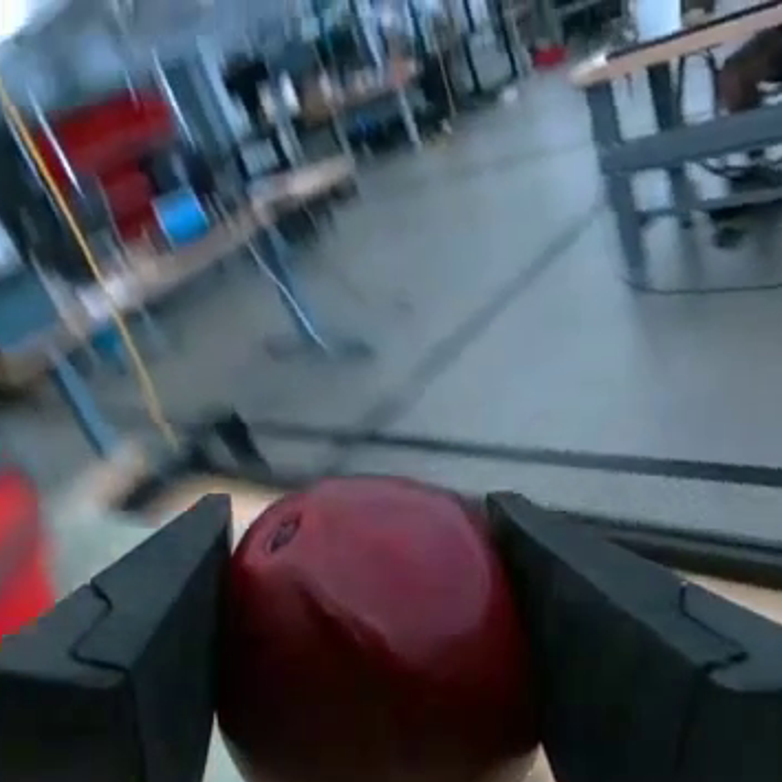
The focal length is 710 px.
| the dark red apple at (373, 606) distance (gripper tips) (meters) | 0.028 |
